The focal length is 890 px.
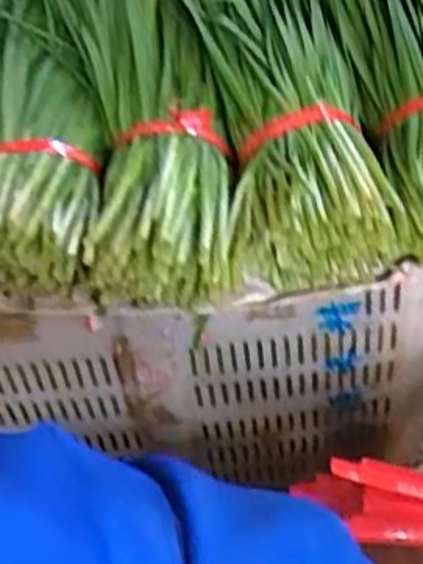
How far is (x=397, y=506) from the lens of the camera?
51.0 cm

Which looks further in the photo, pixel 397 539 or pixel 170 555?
pixel 397 539

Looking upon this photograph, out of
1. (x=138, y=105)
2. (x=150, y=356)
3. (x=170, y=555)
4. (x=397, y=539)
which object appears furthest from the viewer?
(x=150, y=356)

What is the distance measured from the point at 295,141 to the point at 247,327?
0.177 meters

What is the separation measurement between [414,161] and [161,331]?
239 mm

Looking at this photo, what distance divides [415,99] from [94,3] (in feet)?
0.861

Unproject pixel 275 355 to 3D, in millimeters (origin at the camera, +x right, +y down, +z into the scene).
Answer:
(53, 61, 732)

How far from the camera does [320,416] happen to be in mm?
785

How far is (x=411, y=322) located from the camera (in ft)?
2.348

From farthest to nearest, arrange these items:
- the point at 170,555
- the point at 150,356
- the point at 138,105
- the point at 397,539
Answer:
the point at 150,356 > the point at 138,105 > the point at 397,539 > the point at 170,555

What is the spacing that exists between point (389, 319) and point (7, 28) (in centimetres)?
37.3

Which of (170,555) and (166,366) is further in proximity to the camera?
(166,366)

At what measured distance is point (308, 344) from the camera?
72.6 centimetres

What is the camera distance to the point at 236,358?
2.399ft

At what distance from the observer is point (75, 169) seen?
625 mm

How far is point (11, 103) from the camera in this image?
0.673 meters

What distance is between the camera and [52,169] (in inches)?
24.00

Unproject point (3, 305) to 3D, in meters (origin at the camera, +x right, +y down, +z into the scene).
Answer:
(-0.142, 0.017, 0.622)

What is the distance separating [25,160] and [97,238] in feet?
0.243

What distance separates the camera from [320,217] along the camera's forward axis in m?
0.546

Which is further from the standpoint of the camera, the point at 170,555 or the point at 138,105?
the point at 138,105

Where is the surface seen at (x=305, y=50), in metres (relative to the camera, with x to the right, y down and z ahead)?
(0.066, -0.162, 0.637)

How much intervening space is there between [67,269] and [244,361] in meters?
0.196
